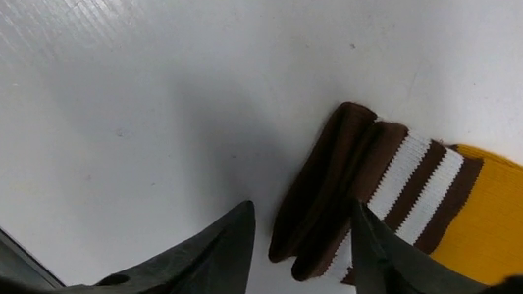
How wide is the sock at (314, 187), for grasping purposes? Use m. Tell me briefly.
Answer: I'd put it at 0.016 m.
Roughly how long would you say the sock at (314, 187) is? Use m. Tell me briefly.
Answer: close to 0.071 m
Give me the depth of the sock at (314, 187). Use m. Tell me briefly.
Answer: Approximately 0.151 m.
